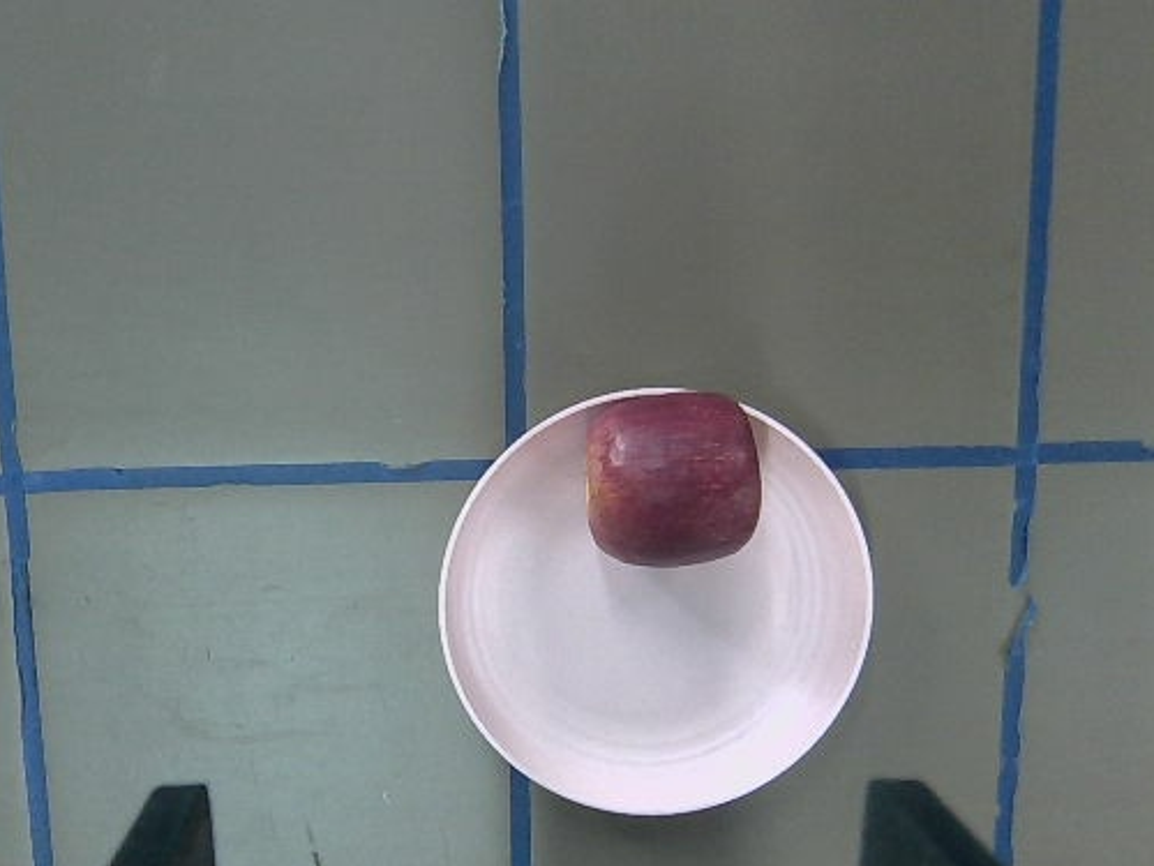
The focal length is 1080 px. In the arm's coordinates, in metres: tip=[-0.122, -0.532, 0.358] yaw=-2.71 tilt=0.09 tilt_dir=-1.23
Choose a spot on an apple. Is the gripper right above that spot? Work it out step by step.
Apple: at (672, 456)
Going straight down, the gripper lands at: (494, 547)
Offset right in the image ≈ 0.072 m
Offset up in the image ≈ 0.043 m
Image right, in the arm's axes = (cos(yaw), sin(yaw)) = (cos(-2.71), sin(-2.71)) = (-0.908, -0.418)
Image up, in the arm's axes = (-sin(yaw), cos(yaw)) = (0.418, -0.908)
Move = offset right * image right + offset up * image up = 0.072 * (-0.908, -0.418) + 0.043 * (0.418, -0.908) = (-0.047, -0.069) m
Goal = tip + move = (-0.122, -0.532) + (-0.047, -0.069) = (-0.169, -0.601) m
Distance to move = sqrt((-0.047)^2 + (-0.069)^2) = 0.083 m
Lined up (within 0.02 m)? 0.083 >= 0.02, so no
